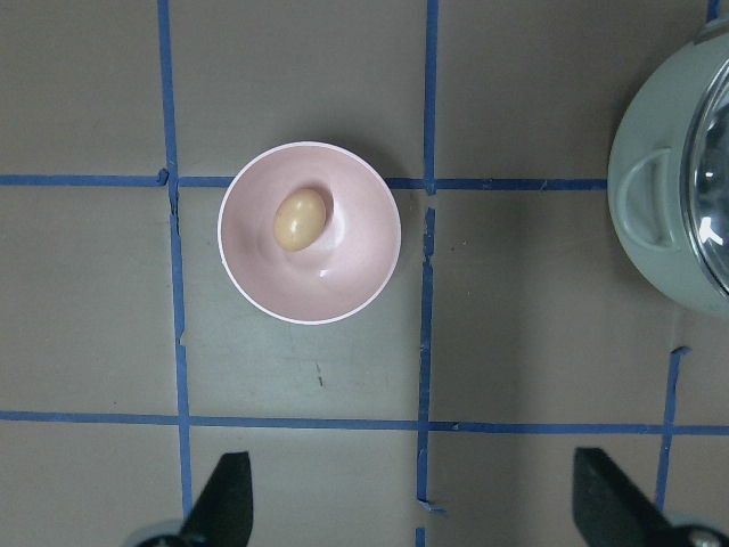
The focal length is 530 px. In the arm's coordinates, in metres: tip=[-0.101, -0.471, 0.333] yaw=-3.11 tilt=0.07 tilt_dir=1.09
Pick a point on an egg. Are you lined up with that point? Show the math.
Egg: pixel (300, 219)
Going straight down, the gripper lands at: (392, 276)
Gap right in the image ≈ -0.080 m
Gap up in the image ≈ 0.057 m
Image right, in the arm's axes = (cos(yaw), sin(yaw)) = (cos(-3.11), sin(-3.11)) = (-1.000, -0.032)
Image up, in the arm's axes = (-sin(yaw), cos(yaw)) = (0.032, -1.000)
Move = gap right × image right + gap up × image up = -0.080 × (-1.000, -0.032) + 0.057 × (0.032, -1.000) = (0.082, -0.054) m
Target = tip + move = (-0.101, -0.471) + (0.082, -0.054) = (-0.019, -0.525) m
Distance to move = √(0.082² + (-0.054)²) = 0.098 m
Lined up (within 0.02 m)? 0.098 ≥ 0.02, so no
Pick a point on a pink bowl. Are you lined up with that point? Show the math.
Pink bowl: pixel (320, 284)
Going straight down, the gripper lands at: (392, 276)
Gap right in the image ≈ -0.066 m
Gap up in the image ≈ -0.003 m
Image right, in the arm's axes = (cos(yaw), sin(yaw)) = (cos(-3.11), sin(-3.11)) = (-1.000, -0.032)
Image up, in the arm's axes = (-sin(yaw), cos(yaw)) = (0.032, -1.000)
Move = gap right × image right + gap up × image up = -0.066 × (-1.000, -0.032) + (-0.003) × (0.032, -1.000) = (0.066, 0.005) m
Target = tip + move = (-0.101, -0.471) + (0.066, 0.005) = (-0.035, -0.466) m
Distance to move = √(0.066² + 0.005²) = 0.066 m
Lined up (within 0.02 m)? 0.066 ≥ 0.02, so no
